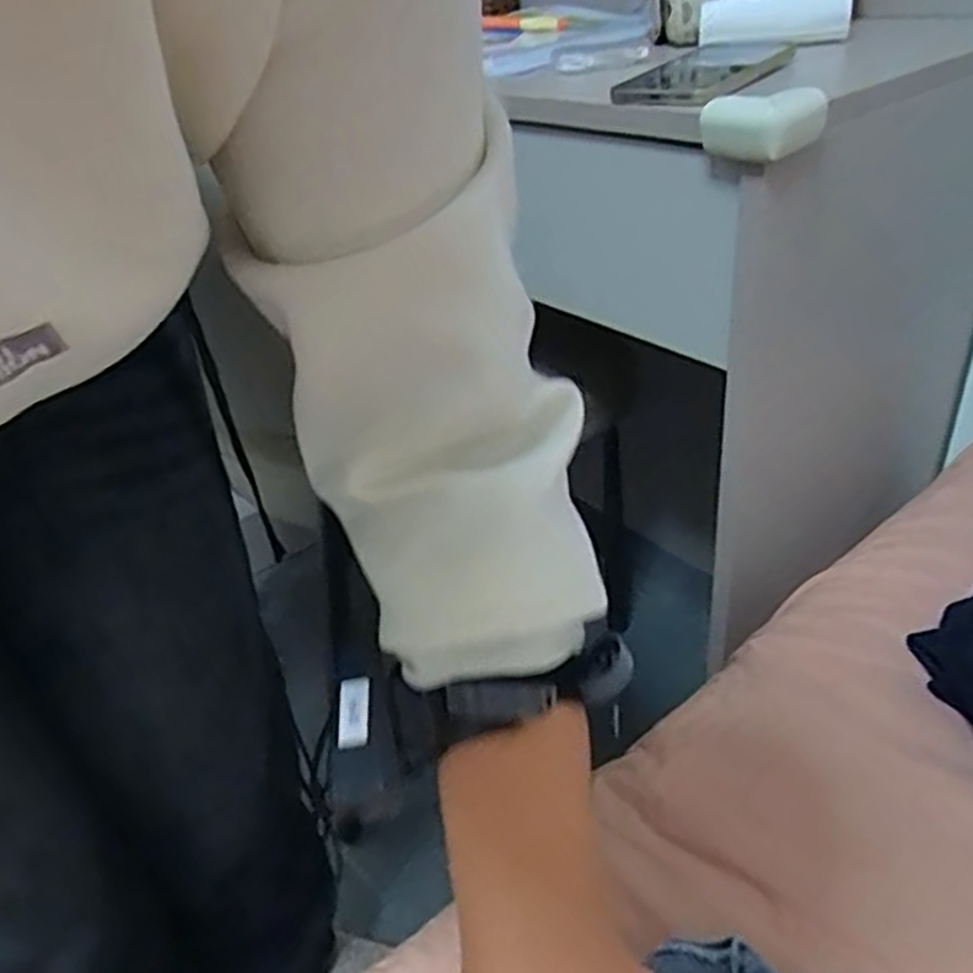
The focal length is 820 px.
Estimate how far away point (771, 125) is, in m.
0.478
